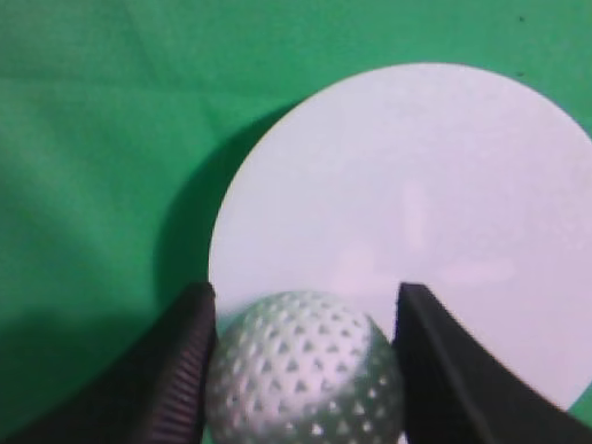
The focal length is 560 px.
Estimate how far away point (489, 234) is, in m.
0.162
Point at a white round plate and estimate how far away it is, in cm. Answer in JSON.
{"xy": [438, 176], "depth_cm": 16.1}
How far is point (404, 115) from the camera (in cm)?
15.9
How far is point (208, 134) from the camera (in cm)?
17.7
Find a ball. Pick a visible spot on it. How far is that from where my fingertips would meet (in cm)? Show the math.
Where the fingertips would meet: pixel (310, 329), depth ≈ 12.0 cm
Ball: pixel (305, 389), depth ≈ 9.4 cm
Forward = object depth - fingertip depth = 9.4 - 12.0 = -2.6 cm
Right of the fingertips ≈ -0.1 cm
Down from the fingertips ≈ 0.3 cm
Distance = √(forward² + right² + down²) = √((-2.6)² + (-0.1)² + 0.3²) = 2.6 cm
